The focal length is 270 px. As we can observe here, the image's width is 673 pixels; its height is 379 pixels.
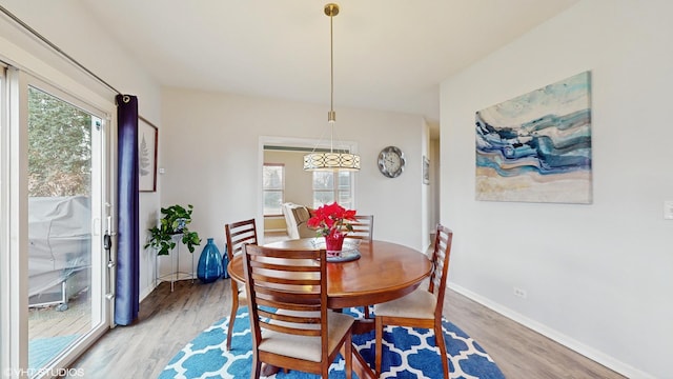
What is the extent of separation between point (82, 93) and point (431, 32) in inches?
110

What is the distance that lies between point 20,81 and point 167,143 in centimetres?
223

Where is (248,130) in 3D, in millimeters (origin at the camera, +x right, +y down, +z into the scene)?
(-1286, -870, 3992)

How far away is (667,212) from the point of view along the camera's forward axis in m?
1.63

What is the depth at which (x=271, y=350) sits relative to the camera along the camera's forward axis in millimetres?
1395

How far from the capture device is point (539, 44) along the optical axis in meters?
2.34

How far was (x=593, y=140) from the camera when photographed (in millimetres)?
1985

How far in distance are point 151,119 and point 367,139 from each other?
10.1 ft

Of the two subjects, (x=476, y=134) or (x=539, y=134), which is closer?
(x=539, y=134)

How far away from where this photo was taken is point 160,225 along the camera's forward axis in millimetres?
3562

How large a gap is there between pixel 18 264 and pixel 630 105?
382cm

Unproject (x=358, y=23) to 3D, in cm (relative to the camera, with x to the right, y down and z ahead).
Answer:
(18, -138, 227)

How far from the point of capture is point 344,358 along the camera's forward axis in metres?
1.78

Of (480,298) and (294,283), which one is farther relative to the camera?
(480,298)

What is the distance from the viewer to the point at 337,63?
9.84ft

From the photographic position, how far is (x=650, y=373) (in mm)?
1707

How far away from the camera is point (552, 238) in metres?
2.27

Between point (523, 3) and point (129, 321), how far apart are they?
4167mm

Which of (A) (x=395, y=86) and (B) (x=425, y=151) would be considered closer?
(A) (x=395, y=86)

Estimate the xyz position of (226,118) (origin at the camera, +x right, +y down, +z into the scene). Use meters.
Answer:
(-1.57, -1.02, 3.90)

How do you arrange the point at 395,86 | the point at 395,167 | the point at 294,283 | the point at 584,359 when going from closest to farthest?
the point at 294,283 < the point at 584,359 < the point at 395,86 < the point at 395,167

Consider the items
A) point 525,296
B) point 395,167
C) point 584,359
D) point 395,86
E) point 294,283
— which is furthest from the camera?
point 395,167

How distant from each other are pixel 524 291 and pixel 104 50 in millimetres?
4246
